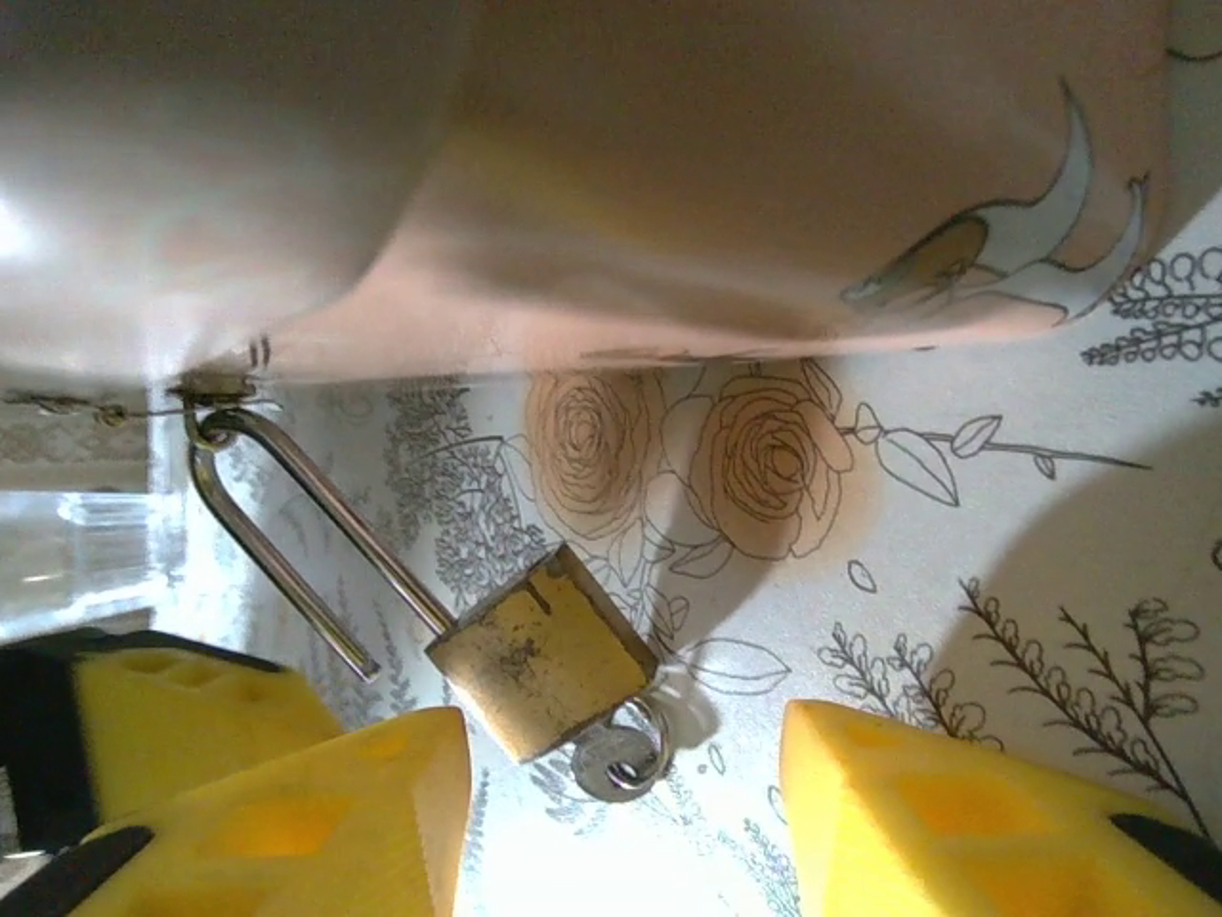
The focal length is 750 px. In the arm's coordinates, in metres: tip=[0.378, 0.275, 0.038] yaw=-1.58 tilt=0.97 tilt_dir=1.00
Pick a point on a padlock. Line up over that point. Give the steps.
Padlock: at (547, 652)
Going straight down, the gripper lands at: (752, 702)
Error right in the picture ≈ -0.026 m
Error up in the picture ≈ 0.006 m
Picture right, in the arm's axes = (cos(yaw), sin(yaw)) = (cos(-1.58), sin(-1.58)) = (-0.009, -1.000)
Picture up, in the arm's axes = (-sin(yaw), cos(yaw)) = (1.000, -0.009)
Move = error right × picture right + error up × picture up = -0.026 × (-0.009, -1.000) + 0.006 × (1.000, -0.009) = (0.006, 0.026) m
Target = tip + move = (0.378, 0.275) + (0.006, 0.026) = (0.384, 0.301) m
Length of the move = √(0.006² + 0.026²) = 0.027 m
Lined up already (within 0.02 m)? 0.027 ≥ 0.02, so no
